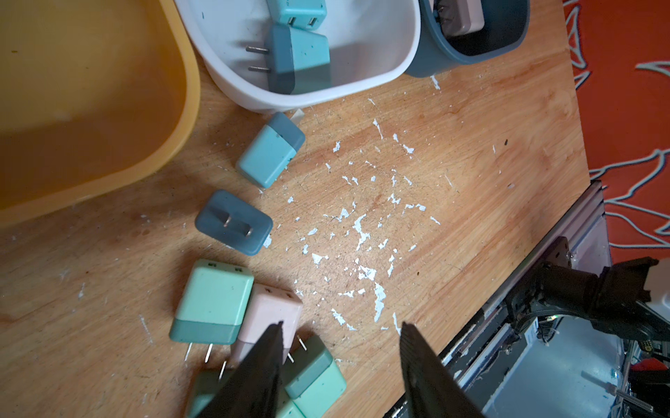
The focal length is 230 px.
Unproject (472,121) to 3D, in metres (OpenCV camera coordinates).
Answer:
(0.179, -0.101, 0.314)

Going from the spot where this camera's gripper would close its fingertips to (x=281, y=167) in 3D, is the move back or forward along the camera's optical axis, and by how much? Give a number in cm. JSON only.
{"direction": "forward", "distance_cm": 6.5}

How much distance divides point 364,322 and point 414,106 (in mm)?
227

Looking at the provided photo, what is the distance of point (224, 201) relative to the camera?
0.456 ft

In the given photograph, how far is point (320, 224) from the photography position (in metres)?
0.217

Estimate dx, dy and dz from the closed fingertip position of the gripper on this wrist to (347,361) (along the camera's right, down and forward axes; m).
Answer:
(0.008, 0.098, 0.138)

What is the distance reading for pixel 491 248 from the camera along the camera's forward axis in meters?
0.339

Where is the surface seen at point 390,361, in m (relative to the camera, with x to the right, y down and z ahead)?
(0.057, 0.165, 0.258)

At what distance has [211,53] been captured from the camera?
118 mm

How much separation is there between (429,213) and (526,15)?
222mm

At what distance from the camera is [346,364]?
233 mm

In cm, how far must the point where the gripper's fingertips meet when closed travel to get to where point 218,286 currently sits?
10.1

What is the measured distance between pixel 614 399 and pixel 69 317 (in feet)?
3.463

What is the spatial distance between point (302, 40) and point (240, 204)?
12.4cm

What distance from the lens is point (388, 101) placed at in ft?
0.819

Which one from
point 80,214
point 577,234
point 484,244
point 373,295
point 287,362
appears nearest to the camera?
point 80,214

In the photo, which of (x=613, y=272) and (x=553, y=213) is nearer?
(x=613, y=272)

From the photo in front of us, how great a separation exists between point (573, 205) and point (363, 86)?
575mm

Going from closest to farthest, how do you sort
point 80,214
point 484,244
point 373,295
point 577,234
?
1. point 80,214
2. point 373,295
3. point 484,244
4. point 577,234

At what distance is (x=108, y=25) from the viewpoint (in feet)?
0.476

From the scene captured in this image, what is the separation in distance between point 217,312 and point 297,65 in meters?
0.172

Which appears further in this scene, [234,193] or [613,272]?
[613,272]

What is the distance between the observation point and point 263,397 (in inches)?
3.13

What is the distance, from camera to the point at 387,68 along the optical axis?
7.08 inches

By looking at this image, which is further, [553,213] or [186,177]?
[553,213]

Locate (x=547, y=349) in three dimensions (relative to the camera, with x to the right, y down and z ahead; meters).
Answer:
(0.379, 0.251, 0.425)

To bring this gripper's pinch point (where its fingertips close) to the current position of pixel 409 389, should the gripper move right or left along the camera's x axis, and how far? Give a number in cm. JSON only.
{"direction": "right", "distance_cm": 2.6}
